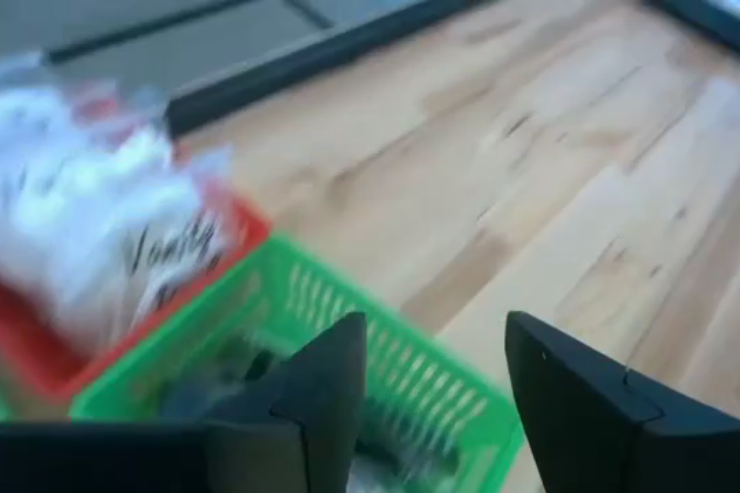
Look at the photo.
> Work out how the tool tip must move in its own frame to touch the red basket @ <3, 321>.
left 17.5 cm, down 3.4 cm, forward 6.3 cm
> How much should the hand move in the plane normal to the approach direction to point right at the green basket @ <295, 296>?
left 6.9 cm, down 5.0 cm
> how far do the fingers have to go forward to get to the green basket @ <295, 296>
12.0 cm
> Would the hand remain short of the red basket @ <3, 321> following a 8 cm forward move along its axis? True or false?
false
